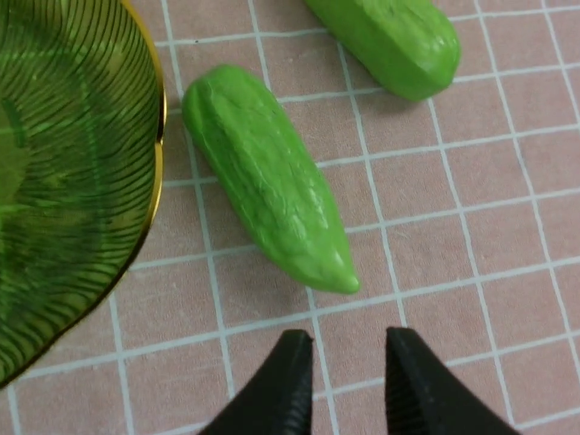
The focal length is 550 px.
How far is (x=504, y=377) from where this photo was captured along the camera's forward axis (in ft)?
0.98

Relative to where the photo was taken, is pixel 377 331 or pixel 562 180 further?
pixel 562 180

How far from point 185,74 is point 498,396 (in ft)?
0.83

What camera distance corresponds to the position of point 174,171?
0.30 metres

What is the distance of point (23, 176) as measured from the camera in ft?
0.92

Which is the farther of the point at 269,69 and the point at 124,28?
the point at 269,69

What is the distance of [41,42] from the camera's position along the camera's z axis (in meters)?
0.29

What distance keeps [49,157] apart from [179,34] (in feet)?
0.34

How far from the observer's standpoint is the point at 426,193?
1.052ft

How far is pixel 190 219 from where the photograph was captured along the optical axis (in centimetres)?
29.8

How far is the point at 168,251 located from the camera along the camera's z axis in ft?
0.96

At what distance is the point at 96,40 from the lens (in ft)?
0.93

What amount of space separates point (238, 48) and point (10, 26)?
117 millimetres

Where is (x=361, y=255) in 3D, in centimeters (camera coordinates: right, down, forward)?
(4.0, 2.2, 30.6)

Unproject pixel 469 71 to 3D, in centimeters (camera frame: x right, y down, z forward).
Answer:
(11.4, -9.3, 34.6)

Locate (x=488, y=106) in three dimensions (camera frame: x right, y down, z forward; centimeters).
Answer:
(12.6, -7.1, 34.1)

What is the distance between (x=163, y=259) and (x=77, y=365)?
64 mm

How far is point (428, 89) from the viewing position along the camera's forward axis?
29.8cm

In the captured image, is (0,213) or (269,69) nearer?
(0,213)

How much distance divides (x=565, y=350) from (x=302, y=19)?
253 mm
